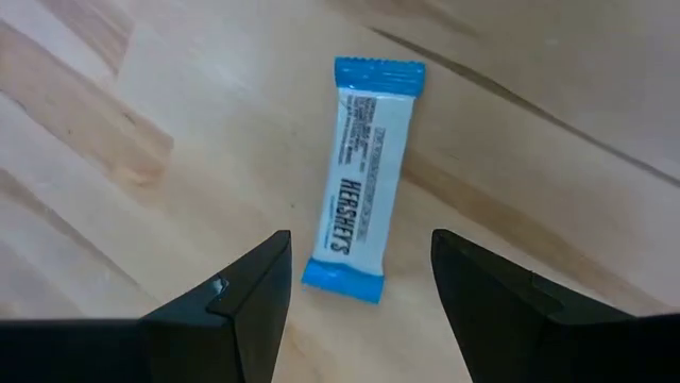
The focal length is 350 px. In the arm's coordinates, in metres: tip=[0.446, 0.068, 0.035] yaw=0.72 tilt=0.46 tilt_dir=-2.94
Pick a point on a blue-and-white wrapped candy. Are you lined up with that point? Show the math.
Blue-and-white wrapped candy: pixel (361, 175)
Going straight down, the gripper lands at: (398, 223)
Error right in the image ~ -0.013 m
Error up in the image ~ 0.020 m
Image right, in the arm's axes = (cos(yaw), sin(yaw)) = (cos(0.72), sin(0.72)) = (0.752, 0.659)
Image up, in the arm's axes = (-sin(yaw), cos(yaw)) = (-0.659, 0.752)
Move = error right * image right + error up * image up = -0.013 * (0.752, 0.659) + 0.020 * (-0.659, 0.752) = (-0.023, 0.006) m
Target = tip + move = (0.446, 0.068) + (-0.023, 0.006) = (0.423, 0.074) m
Length of the move = sqrt((-0.023)**2 + 0.006**2) = 0.024 m
Lined up (within 0.02 m)? 0.024 >= 0.02, so no
